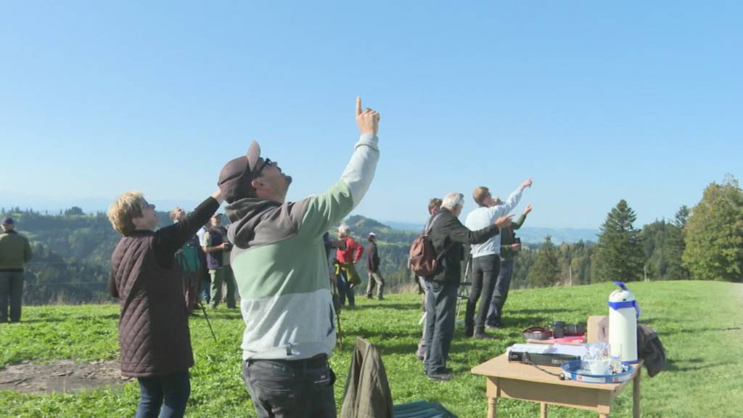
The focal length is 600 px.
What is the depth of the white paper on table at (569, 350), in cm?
373.4
